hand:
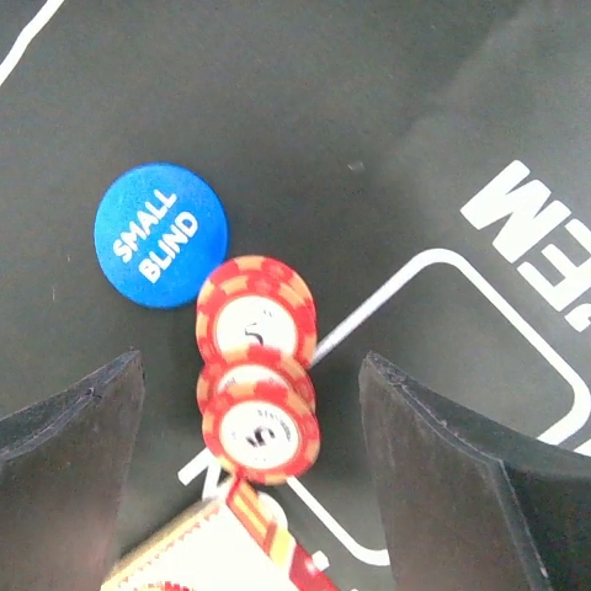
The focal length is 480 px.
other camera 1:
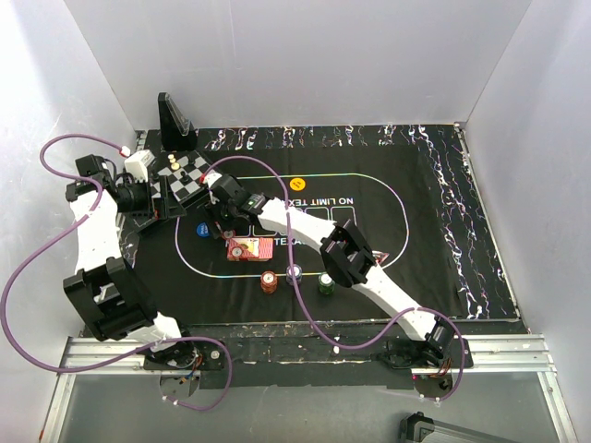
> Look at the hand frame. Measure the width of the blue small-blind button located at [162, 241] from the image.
4.7 cm
